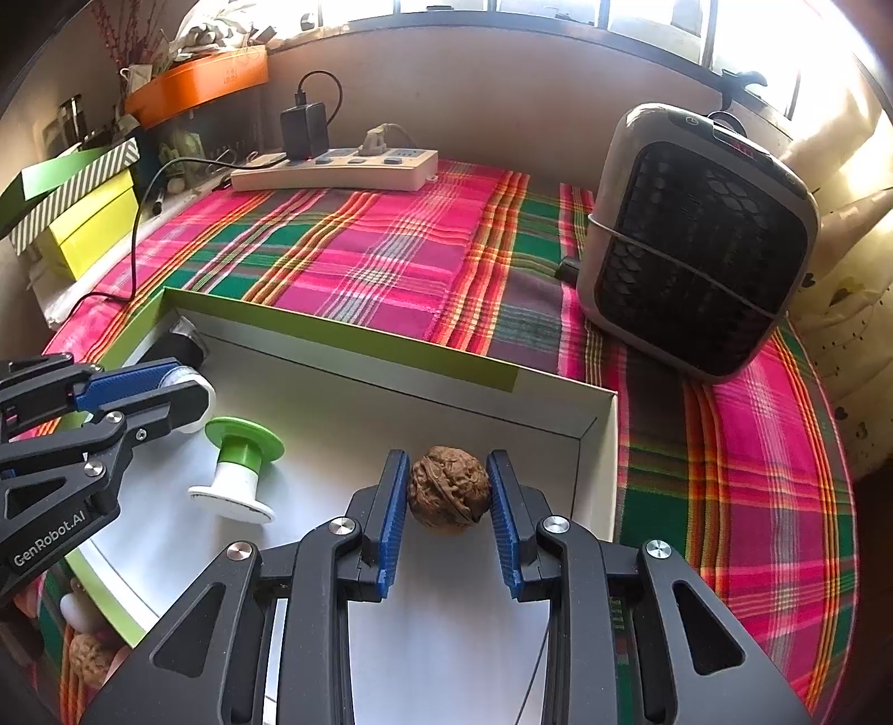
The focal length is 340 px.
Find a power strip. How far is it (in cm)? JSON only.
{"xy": [335, 170], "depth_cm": 29.4}
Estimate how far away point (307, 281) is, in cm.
20.3
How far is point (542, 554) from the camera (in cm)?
7.3
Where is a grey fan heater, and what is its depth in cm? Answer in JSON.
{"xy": [698, 240], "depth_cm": 11.2}
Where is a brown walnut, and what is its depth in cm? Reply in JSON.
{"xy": [450, 488], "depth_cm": 10.3}
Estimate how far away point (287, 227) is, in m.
0.253
